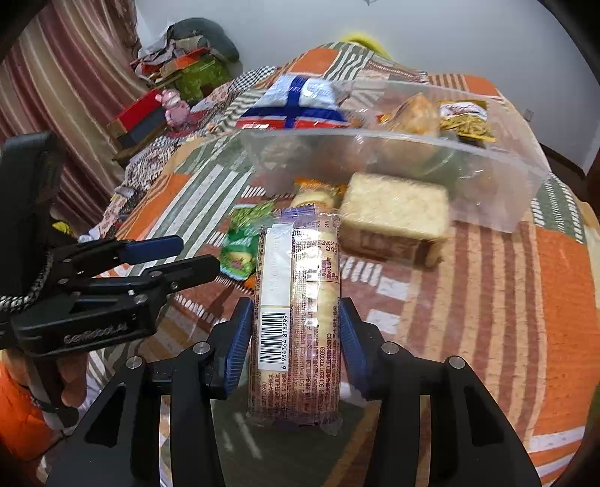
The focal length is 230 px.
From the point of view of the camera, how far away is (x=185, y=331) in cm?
16.8

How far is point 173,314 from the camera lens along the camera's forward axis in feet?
0.603

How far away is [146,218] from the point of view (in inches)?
12.36

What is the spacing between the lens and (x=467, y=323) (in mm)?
109

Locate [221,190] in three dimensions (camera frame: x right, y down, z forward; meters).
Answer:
(-0.090, -0.073, 0.276)

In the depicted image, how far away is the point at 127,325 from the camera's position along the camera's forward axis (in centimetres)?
7.8

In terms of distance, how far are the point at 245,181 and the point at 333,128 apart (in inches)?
6.03

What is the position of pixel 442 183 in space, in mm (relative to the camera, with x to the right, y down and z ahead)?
(106, -46, 135)

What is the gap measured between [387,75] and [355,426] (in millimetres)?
651

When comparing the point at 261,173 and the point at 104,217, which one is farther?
the point at 104,217

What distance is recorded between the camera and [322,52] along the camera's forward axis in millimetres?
555

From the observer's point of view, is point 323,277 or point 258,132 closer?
point 323,277

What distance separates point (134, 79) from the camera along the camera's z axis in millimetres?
1063

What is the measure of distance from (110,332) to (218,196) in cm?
22.4

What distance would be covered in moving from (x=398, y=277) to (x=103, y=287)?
0.573 ft

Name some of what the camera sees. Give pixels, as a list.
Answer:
- long clear-wrapped biscuit pack (296, 318)
- clear plastic bin (506, 187)
- striped patchwork bedspread (525, 299)

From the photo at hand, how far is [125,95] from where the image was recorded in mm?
1078

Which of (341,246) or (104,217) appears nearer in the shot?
(341,246)
